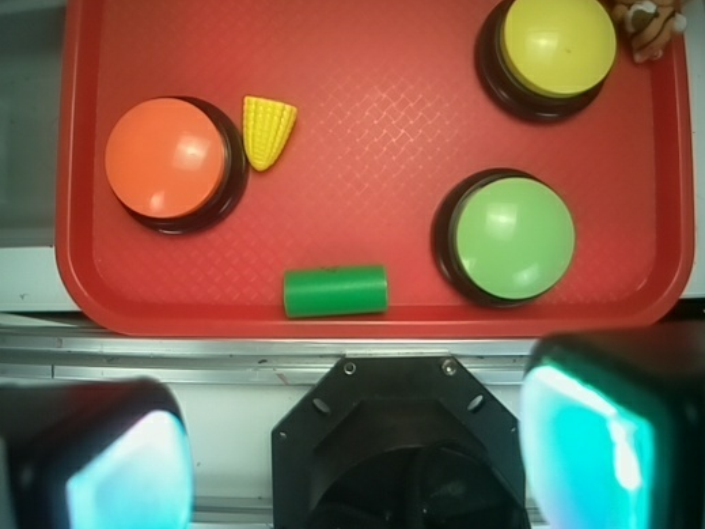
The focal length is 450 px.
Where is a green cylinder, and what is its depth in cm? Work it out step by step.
Pixel: (336, 293)
Edge pixels: (283, 295), (387, 288)
Size in pixels = √((387 - 283)² + (295 - 288)²) = 104 px
Real size ≈ 6.3 cm
Distance = focal length × real size / size in pixels = 450 × 6.3 / 104 = 27.3 cm
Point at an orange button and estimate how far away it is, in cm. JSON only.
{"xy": [167, 158], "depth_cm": 26.0}
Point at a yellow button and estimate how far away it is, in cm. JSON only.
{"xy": [560, 41], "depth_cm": 26.3}
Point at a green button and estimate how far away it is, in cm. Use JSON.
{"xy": [511, 234], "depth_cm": 26.6}
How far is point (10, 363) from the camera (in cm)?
29.8
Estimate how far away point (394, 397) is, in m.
0.273
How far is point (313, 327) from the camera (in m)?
0.286
